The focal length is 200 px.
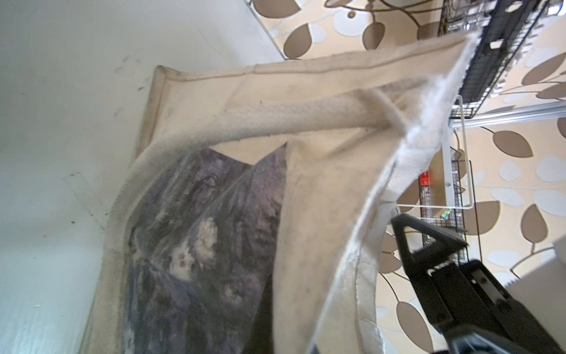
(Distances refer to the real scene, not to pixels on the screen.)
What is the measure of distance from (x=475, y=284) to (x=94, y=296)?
371 mm

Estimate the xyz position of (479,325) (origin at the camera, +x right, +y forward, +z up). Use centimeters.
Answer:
(16.6, 16.6, -11.7)

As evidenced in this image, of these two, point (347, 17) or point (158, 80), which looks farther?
point (347, 17)

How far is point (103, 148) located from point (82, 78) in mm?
64

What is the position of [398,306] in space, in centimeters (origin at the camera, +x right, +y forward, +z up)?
(42.4, 72.0, -44.4)

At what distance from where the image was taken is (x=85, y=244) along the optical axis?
18.9 centimetres

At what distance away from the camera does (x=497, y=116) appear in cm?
68.6

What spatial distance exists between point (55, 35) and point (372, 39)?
1.841 feet

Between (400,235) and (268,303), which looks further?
(400,235)

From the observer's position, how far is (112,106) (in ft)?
0.69

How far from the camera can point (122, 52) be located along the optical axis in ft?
0.72

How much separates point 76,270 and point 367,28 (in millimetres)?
629

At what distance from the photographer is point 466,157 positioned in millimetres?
695

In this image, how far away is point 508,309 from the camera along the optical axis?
0.16 meters

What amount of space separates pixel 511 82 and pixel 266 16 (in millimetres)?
712

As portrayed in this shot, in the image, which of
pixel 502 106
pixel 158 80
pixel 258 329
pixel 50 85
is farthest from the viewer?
pixel 502 106

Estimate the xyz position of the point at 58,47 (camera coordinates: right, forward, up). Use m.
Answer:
(-0.204, 0.179, 0.111)

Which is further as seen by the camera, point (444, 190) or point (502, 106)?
point (502, 106)

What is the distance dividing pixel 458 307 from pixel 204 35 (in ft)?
1.49

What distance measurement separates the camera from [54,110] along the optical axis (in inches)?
6.91

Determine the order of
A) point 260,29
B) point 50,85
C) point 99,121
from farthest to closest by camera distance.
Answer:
point 260,29, point 99,121, point 50,85

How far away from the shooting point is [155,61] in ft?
0.82

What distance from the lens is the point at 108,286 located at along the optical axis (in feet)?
0.63
